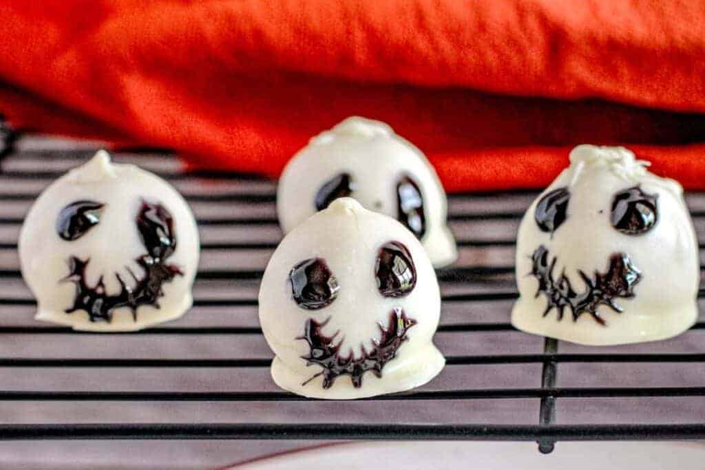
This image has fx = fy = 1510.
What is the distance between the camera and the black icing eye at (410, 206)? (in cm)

33.9 centimeters

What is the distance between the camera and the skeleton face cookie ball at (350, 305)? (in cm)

29.2 centimeters

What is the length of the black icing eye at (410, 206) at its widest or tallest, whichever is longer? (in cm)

1.4 centimeters

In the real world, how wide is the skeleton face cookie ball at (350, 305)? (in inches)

1.4 inches

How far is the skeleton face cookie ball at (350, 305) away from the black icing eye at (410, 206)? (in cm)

5.3 centimeters

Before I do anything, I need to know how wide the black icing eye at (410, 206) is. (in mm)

6 millimeters

